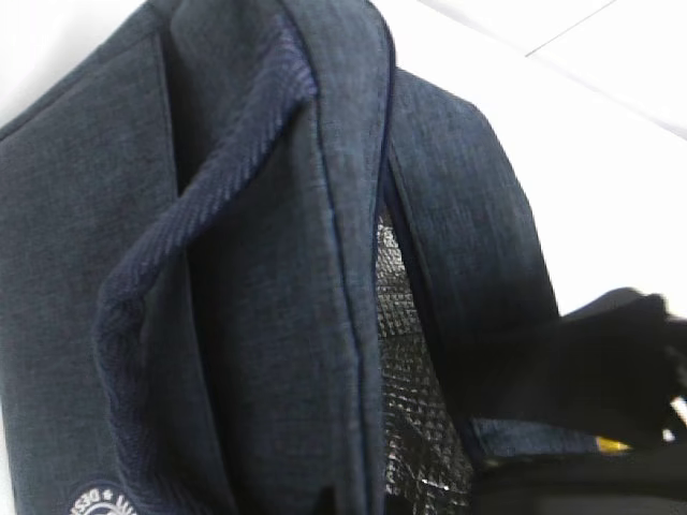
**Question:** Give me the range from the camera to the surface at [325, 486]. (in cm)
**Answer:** The estimated depth of the surface at [325, 486] from the camera is 12 cm.

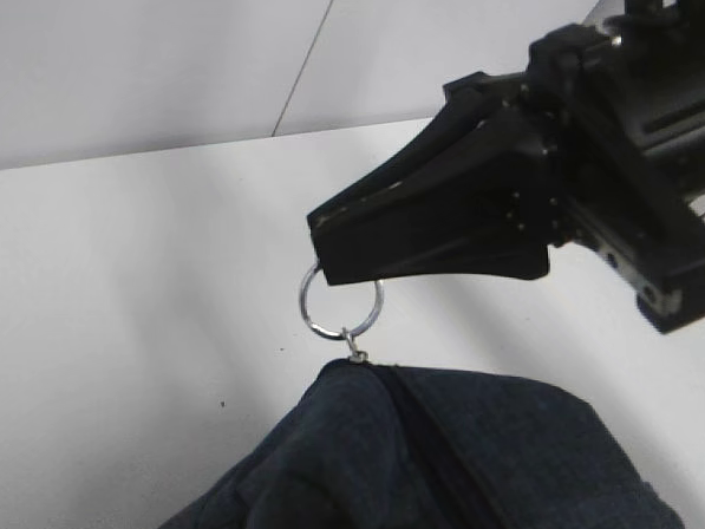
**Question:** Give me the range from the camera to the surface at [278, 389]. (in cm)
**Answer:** The estimated depth of the surface at [278, 389] from the camera is 36 cm.

